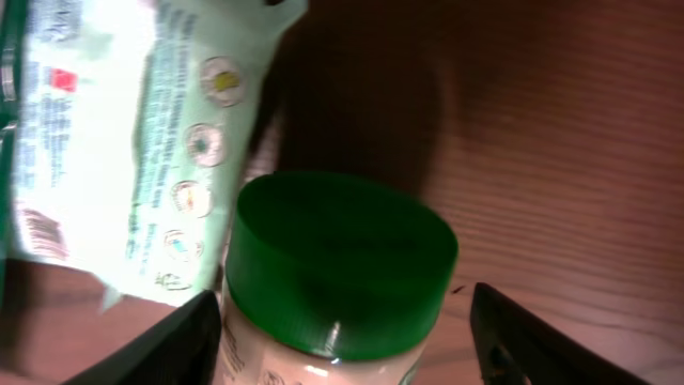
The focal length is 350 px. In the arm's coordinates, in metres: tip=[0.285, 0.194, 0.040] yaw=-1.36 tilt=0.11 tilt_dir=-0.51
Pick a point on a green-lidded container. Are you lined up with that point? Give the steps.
Green-lidded container: at (353, 316)
Spot straight below the gripper: (338, 318)
Offset right in the picture ≈ 0.002 m
Offset up in the picture ≈ 0.013 m
Picture right, in the arm's axes = (cos(yaw), sin(yaw)) = (cos(-1.36), sin(-1.36)) = (0.209, -0.978)
Picture up, in the arm's axes = (-sin(yaw), cos(yaw)) = (0.978, 0.209)
Move = offset right × picture right + offset up × picture up = 0.002 × (0.209, -0.978) + 0.013 × (0.978, 0.209) = (0.013, 0.001) m
New position = tip + move = (0.285, 0.194) + (0.013, 0.001) = (0.298, 0.195) m
Distance to move = √(0.013² + 0.001²) = 0.013 m
Lined up (within 0.02 m)? 0.013 < 0.02, so yes
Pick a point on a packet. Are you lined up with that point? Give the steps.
Packet: at (217, 33)
Spot straight below the gripper: (338, 318)
Offset right in the picture ≈ -0.029 m
Offset up in the picture ≈ 0.073 m
Picture right, in the arm's axes = (cos(yaw), sin(yaw)) = (cos(-1.36), sin(-1.36)) = (0.209, -0.978)
Picture up, in the arm's axes = (-sin(yaw), cos(yaw)) = (0.978, 0.209)
Move = offset right × picture right + offset up × picture up = -0.029 × (0.209, -0.978) + 0.073 × (0.978, 0.209) = (0.065, 0.044) m
New position = tip + move = (0.285, 0.194) + (0.065, 0.044) = (0.350, 0.238) m
Distance to move = √(0.065² + 0.044²) = 0.078 m
Lined up (within 0.02 m)? 0.078 ≥ 0.02, so no
